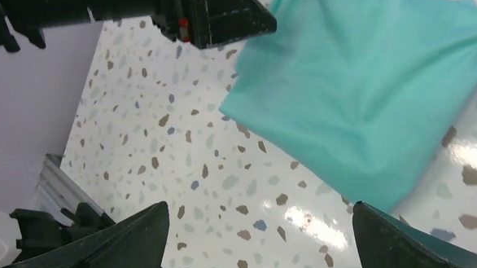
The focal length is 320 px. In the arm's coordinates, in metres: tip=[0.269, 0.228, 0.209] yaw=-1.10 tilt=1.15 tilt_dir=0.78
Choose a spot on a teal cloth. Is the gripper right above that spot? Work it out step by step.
Teal cloth: pixel (373, 63)
Spot straight below the gripper: (375, 219)
Gap right in the image ≈ 0.014 m
Gap up in the image ≈ 0.149 m
Image right, in the arm's axes = (cos(yaw), sin(yaw)) = (cos(-1.10), sin(-1.10)) = (0.454, -0.891)
Image up, in the arm's axes = (-sin(yaw), cos(yaw)) = (0.891, 0.454)
Move = gap right * image right + gap up * image up = 0.014 * (0.454, -0.891) + 0.149 * (0.891, 0.454) = (0.139, 0.055) m
New position = tip + move = (0.269, 0.228) + (0.139, 0.055) = (0.408, 0.283) m
Length of the move = sqrt(0.139^2 + 0.055^2) = 0.149 m
Lined up (within 0.02 m)? 0.149 >= 0.02, so no
